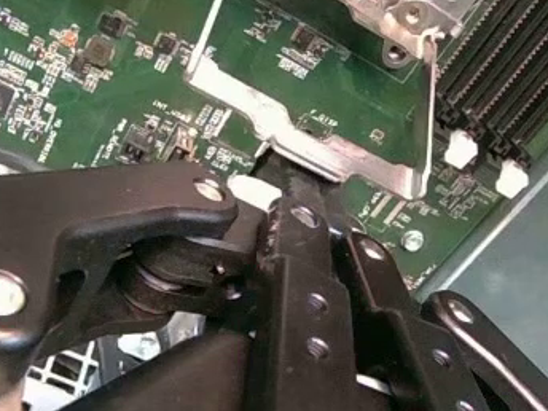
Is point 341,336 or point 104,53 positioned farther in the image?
point 104,53

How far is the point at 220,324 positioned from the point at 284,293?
0.028 meters

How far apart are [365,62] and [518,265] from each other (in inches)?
3.16

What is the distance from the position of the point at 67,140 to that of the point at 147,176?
10.7 centimetres

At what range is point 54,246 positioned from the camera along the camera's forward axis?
7.9 cm

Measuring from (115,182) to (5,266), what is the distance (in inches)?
1.22

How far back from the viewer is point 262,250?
11.2 centimetres

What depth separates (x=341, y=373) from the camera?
80 millimetres

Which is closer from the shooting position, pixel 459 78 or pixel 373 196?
pixel 459 78

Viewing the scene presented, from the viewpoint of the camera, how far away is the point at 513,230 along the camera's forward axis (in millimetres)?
211

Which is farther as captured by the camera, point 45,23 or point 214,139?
point 214,139

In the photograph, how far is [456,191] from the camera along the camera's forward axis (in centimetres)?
21.7

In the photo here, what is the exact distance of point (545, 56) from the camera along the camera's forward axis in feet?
0.627

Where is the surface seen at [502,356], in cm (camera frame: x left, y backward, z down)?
(-4.0, -11.1, 2.6)

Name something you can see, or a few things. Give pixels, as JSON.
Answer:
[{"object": "cpu cover", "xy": [225, 85]}]

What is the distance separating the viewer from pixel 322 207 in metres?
0.140

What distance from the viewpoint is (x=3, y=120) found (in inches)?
7.79

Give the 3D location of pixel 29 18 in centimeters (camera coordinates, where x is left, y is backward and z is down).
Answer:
(7.1, -18.1, -5.4)
